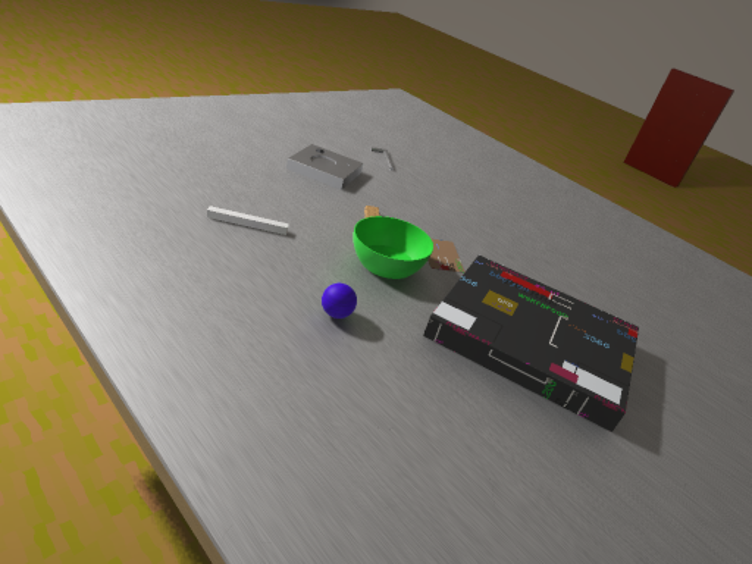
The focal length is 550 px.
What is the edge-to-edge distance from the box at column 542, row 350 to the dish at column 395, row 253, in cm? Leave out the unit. 5
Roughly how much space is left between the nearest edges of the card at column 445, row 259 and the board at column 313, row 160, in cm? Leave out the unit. 18
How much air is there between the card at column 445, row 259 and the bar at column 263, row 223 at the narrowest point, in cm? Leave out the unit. 21
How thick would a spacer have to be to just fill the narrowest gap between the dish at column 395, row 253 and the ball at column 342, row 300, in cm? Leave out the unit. 8
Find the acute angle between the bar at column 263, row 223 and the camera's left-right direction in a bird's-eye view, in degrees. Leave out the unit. 3
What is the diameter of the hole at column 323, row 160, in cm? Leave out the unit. 5
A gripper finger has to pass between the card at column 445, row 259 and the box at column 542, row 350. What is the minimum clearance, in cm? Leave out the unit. 1
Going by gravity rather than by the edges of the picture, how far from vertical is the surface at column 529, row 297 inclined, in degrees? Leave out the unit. 90
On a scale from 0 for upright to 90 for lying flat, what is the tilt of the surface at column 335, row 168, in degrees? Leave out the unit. 84
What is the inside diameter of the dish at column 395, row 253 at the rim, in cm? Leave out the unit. 11
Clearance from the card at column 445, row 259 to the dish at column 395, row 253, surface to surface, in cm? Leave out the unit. 2
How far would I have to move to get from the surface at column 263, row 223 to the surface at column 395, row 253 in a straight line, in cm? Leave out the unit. 20
